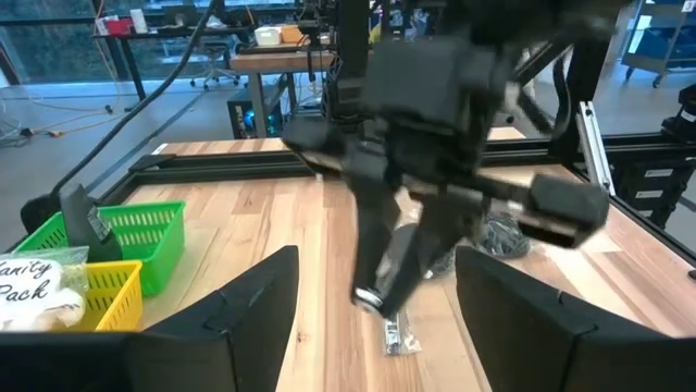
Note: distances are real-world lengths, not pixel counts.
[INFO] the point at (x=322, y=339) to the point at (x=249, y=292) straight line: 26.9 cm
[INFO] farther object (the point at (x=249, y=292) | the point at (x=587, y=282)): the point at (x=587, y=282)
[INFO] farther from lens, the table at (x=330, y=256) or the point at (x=310, y=199): the point at (x=310, y=199)
[INFO] estimated depth of the point at (x=481, y=75): 14.5 cm
